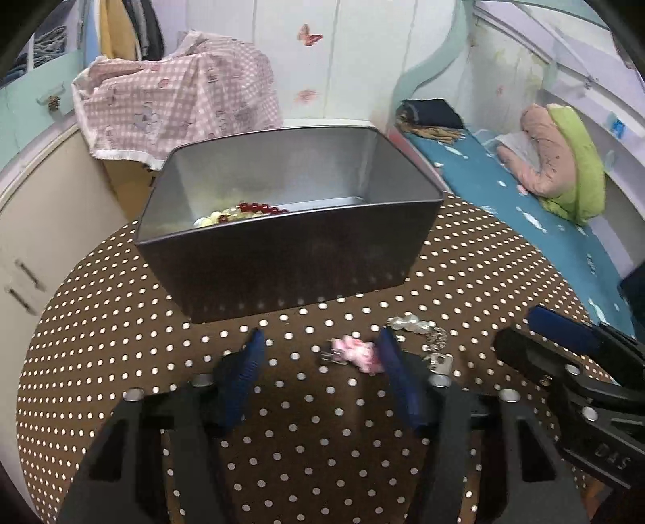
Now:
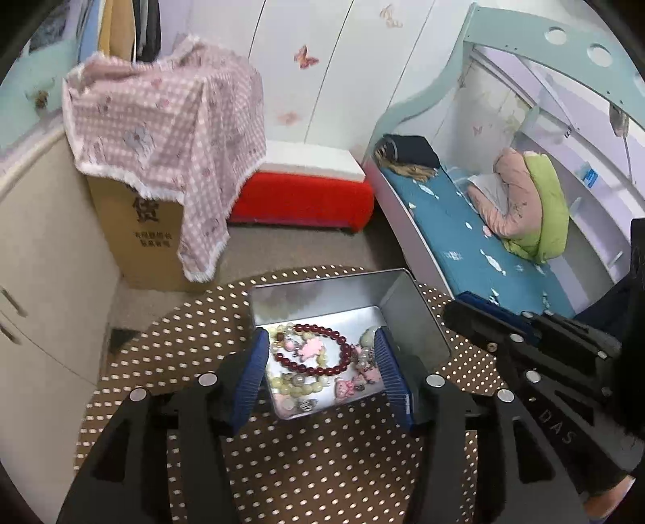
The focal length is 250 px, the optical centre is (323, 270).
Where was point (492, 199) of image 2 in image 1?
[523, 156]
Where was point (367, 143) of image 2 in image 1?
[387, 112]
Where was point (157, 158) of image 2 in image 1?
[163, 131]
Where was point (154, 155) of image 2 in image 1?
[161, 129]
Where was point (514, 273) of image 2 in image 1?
[556, 232]
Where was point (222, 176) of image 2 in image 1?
hidden
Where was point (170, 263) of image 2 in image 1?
hidden
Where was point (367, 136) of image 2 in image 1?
[386, 105]
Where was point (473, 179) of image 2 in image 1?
[501, 139]
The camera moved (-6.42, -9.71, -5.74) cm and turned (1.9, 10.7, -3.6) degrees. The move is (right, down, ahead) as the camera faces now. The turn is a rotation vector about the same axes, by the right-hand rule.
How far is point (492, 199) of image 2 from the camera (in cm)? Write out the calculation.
Match in image 1: (523, 156)
Lens distortion: too large to triangulate
Depth by eye: about 116.8 cm
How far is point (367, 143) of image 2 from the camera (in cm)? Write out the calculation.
Match in image 1: (387, 112)
Lens distortion: too large to triangulate
Depth by eye: about 136.0 cm
